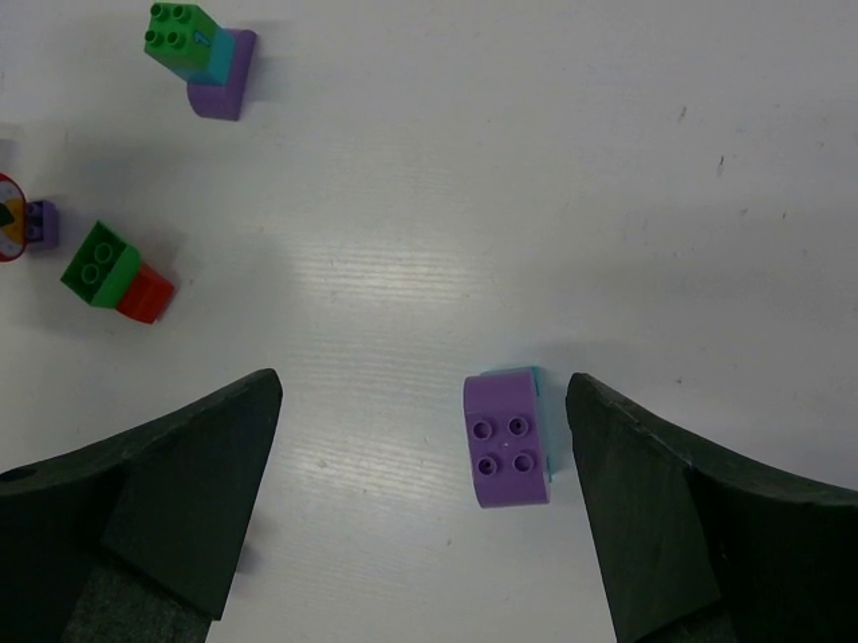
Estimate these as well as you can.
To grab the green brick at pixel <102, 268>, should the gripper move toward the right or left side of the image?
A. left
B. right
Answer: A
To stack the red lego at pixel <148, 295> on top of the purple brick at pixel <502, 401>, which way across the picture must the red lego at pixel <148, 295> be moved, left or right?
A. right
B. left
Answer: A
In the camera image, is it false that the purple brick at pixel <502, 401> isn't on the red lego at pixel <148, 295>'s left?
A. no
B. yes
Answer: A
